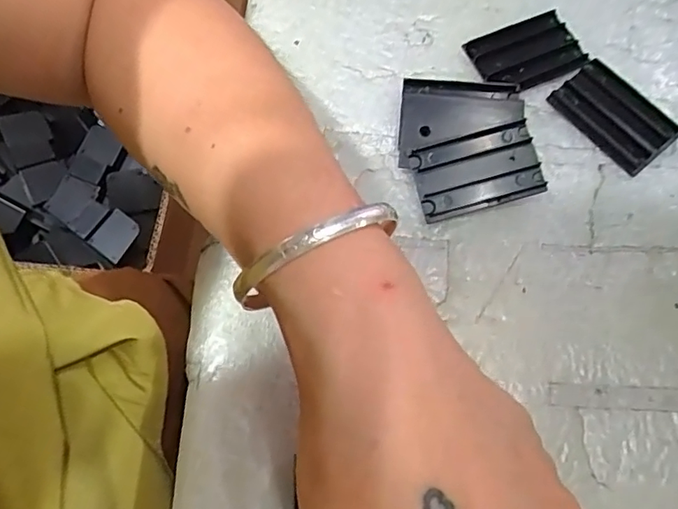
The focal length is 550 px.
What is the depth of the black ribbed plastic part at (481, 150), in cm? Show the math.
Endpoints: (398, 161), (540, 161)
Physical size ≈ 6.5 cm
Size in the image = 540 - 398 = 142 px
Distance = focal length · physical size / size in the image = 550 · 6.5 / 142 = 25.2 cm
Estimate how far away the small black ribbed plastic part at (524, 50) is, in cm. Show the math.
Endpoints: (479, 73), (574, 37)
Physical size ≈ 5.1 cm
Size in the image = √((574 - 479)² + (73 - 37)²) = 102 px
Distance = focal length · physical size / size in the image = 550 · 5.1 / 102 = 27.5 cm
